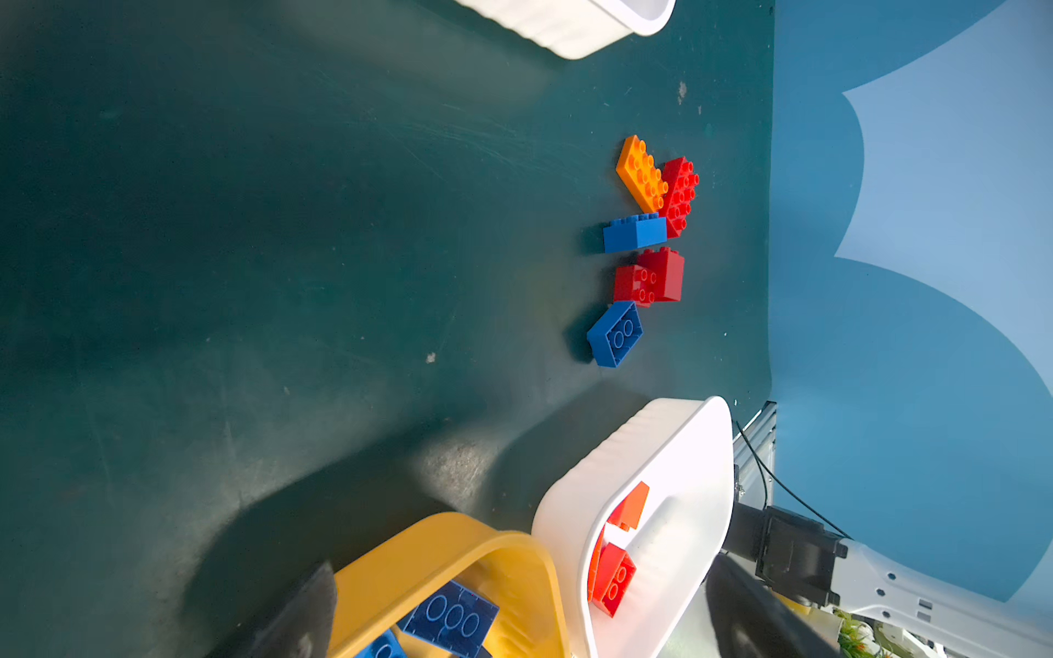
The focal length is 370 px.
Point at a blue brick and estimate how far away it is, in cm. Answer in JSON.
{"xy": [616, 332], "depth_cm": 30.0}
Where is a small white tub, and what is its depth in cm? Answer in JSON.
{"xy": [671, 448], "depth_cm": 29.2}
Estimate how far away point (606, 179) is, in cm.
30.5
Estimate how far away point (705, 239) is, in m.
0.440
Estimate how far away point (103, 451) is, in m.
0.133
